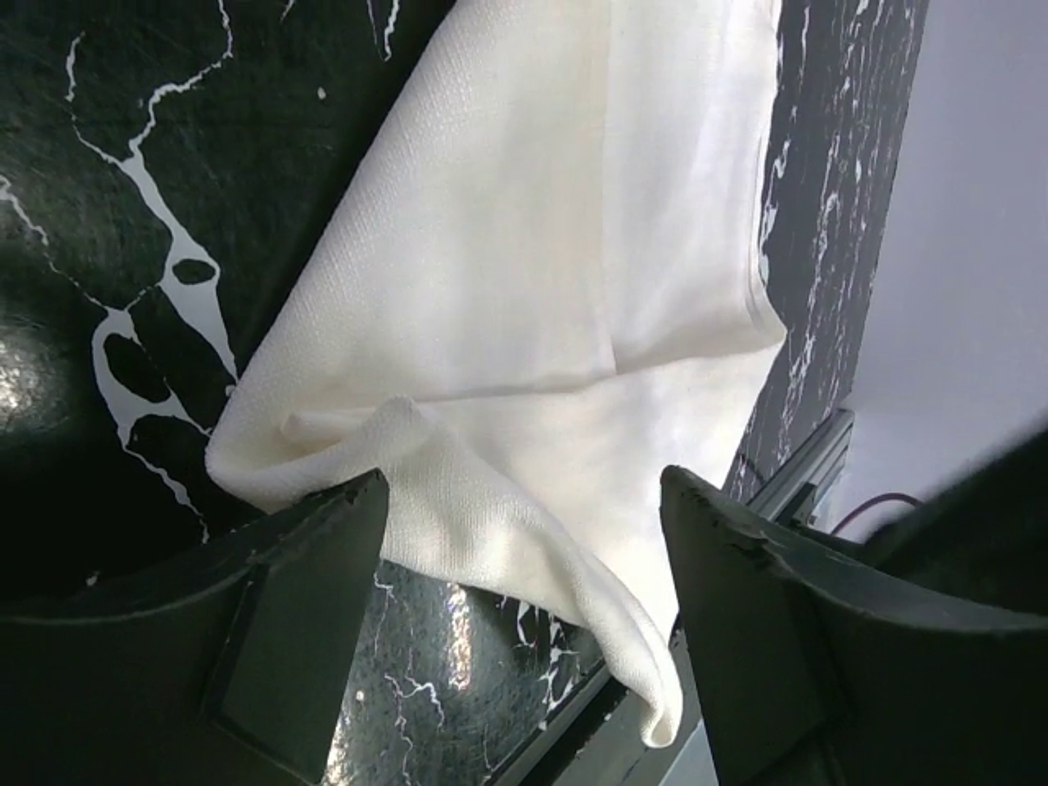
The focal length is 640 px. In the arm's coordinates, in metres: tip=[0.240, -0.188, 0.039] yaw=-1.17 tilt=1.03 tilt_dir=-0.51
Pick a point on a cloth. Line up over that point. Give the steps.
Cloth: at (526, 323)
Where the gripper would land: (449, 458)
Error right in the picture: about 0.040 m
Error up in the picture: about 0.028 m
Picture right, in the arm's axes = (cos(yaw), sin(yaw)) = (cos(-1.17), sin(-1.17)) = (0.390, -0.921)
Picture up, in the arm's axes = (-sin(yaw), cos(yaw)) = (0.921, 0.390)
Move = error right * picture right + error up * picture up = 0.040 * (0.390, -0.921) + 0.028 * (0.921, 0.390) = (0.041, -0.026) m
New position = tip + move = (0.240, -0.188) + (0.041, -0.026) = (0.281, -0.214) m
Length of the move = sqrt(0.041^2 + (-0.026)^2) = 0.049 m
Already lined up (within 0.02 m)? 0.049 >= 0.02, so no
